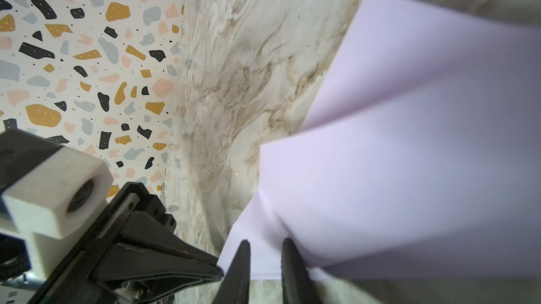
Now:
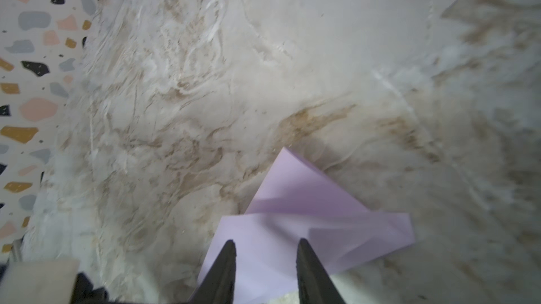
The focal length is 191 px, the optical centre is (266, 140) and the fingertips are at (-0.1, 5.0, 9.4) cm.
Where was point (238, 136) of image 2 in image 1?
[289, 35]
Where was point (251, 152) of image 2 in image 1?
[307, 50]
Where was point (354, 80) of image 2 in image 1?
out of view
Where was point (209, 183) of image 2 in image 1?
[258, 113]
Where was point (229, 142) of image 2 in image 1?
[278, 50]
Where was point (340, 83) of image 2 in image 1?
out of view
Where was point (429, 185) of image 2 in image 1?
out of view
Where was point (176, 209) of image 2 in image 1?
[231, 151]
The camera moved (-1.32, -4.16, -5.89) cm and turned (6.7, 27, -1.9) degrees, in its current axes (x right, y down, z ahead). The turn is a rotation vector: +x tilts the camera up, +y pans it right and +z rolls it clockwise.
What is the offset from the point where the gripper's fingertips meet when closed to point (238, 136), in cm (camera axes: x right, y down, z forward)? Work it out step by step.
In image 1: (289, 35)
Lens distortion: small
Without the rotation = (289, 35) rotated by (-6.7, -27, 1.9) degrees = (200, 58)
Parallax in y = 58 − 136 = -78 px
Pixels from centre = 58 − 140 = -82 px
Depth = (focal length × move down − pixels from centre × move ahead) ÷ parallax = (191 × (-4.16) − (-82) × (-5.89)) ÷ (-78) = (-794.56 − 482.98) ÷ (-78) = -1277.54 ÷ (-78) = 16.4 cm
Right of the camera = (x − centre x) × depth ÷ focal length = (238 − 266) × 16.4 ÷ 191 = -2.4 cm
Down from the camera = (y − centre y) × depth ÷ focal length = (136 − 140) × 16.4 ÷ 191 = -0.3 cm
Offset = (right, down, depth) − fingertips = (-2.4, -0.3, 16.4) − (-0.1, 5.0, 9.4) = (-2.3, -5.3, 7.0) cm
Between the fingers? no
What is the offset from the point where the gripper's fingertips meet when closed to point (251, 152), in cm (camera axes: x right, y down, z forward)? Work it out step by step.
In image 1: (307, 50)
Lens distortion: small
Without the rotation = (307, 50) rotated by (-6.7, -27, 1.9) degrees = (218, 76)
Parallax in y = 76 − 152 = -76 px
Pixels from centre = 76 − 140 = -64 px
Depth = (focal length × move down − pixels from centre × move ahead) ÷ parallax = (191 × (-4.16) − (-64) × (-5.89)) ÷ (-76) = (-794.56 − 376.96) ÷ (-76) = -1171.52 ÷ (-76) = 15.4 cm
Right of the camera = (x − centre x) × depth ÷ focal length = (251 − 266) × 15.4 ÷ 191 = -1.2 cm
Down from the camera = (y − centre y) × depth ÷ focal length = (152 − 140) × 15.4 ÷ 191 = 1.0 cm
Offset = (right, down, depth) − fingertips = (-1.2, 1.0, 15.4) − (-0.1, 5.0, 9.4) = (-1.1, -4.0, 6.0) cm
Between the fingers? no
